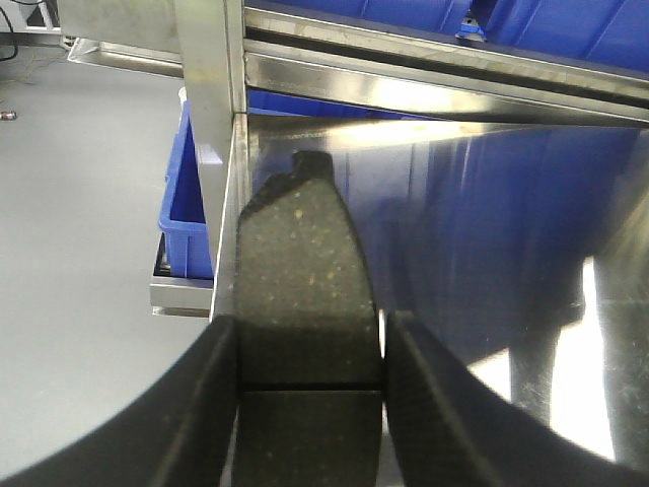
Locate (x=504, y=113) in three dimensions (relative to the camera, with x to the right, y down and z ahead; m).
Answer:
(0.230, -0.130, 0.602)

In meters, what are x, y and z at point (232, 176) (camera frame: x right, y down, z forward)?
(-0.081, -0.046, 0.503)

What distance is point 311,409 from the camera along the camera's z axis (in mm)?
107

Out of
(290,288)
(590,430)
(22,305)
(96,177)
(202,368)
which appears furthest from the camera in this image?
(96,177)

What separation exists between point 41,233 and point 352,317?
1.529 metres

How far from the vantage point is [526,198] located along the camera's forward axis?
0.508m

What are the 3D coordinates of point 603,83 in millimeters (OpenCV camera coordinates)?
(363, -172, 628)

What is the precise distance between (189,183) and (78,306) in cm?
57.1

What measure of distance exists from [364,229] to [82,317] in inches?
40.84

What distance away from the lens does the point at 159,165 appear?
1.645 meters

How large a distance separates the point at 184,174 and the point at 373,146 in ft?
1.590

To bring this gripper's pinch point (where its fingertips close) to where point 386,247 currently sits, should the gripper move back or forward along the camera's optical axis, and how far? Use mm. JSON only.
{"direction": "forward", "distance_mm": 330}

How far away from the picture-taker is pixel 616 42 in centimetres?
63.5

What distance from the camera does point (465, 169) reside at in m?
0.531

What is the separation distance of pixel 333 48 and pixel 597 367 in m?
0.409

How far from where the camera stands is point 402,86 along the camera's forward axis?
1.858ft

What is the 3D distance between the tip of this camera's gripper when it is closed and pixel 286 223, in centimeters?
3.0

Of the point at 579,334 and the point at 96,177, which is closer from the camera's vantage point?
the point at 579,334

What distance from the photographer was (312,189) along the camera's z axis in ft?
0.425

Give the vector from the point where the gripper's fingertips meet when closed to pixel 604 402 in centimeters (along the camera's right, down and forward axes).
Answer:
(21.1, 10.1, 24.4)

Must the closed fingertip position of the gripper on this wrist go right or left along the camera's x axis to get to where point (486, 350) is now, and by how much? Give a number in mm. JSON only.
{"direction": "right", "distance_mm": 133}

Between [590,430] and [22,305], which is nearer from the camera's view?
[590,430]

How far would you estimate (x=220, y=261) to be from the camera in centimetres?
42.5

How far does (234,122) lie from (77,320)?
0.925 m

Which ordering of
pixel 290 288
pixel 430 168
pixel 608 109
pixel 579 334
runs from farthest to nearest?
pixel 608 109 → pixel 430 168 → pixel 579 334 → pixel 290 288

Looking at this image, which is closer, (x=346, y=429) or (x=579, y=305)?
(x=346, y=429)

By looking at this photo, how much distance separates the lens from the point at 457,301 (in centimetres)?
41.4
